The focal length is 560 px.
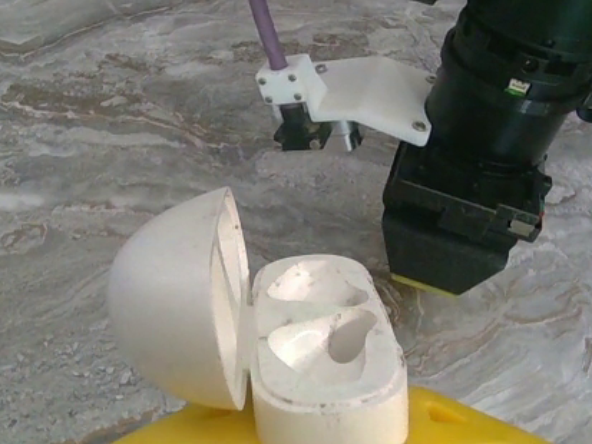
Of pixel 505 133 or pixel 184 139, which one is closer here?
pixel 505 133

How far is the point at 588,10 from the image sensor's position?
0.18m

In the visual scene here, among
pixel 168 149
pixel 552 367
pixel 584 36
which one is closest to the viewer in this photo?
pixel 584 36

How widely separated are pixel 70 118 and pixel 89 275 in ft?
0.38

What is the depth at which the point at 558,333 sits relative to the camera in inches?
12.36

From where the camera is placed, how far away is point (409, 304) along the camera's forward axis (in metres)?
0.31

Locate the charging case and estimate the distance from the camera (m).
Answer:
(327, 370), 0.072 m

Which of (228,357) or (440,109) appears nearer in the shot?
(228,357)

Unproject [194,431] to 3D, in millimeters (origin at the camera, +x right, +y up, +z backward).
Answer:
(-13, -27, -73)

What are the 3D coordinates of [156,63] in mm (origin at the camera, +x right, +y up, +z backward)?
(-97, 111, -393)

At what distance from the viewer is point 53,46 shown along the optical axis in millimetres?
382

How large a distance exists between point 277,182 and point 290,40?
0.16 metres

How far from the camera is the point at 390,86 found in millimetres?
234

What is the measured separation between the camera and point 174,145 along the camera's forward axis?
1.135 ft

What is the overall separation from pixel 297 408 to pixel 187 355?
0.01m

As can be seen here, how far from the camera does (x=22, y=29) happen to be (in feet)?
1.27

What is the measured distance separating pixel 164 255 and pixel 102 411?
0.20 m

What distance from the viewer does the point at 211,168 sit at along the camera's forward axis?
341mm
